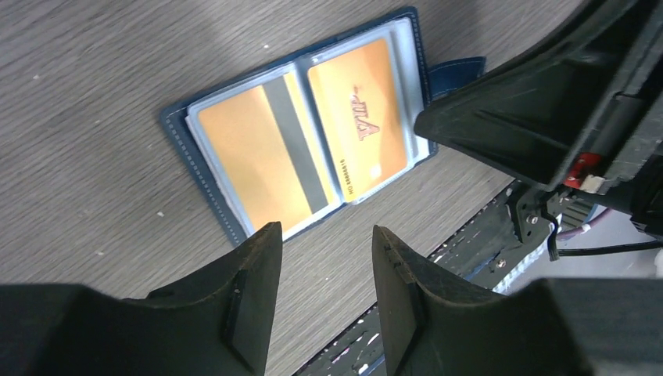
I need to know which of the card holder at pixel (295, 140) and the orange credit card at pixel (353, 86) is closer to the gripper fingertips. Go with the card holder.
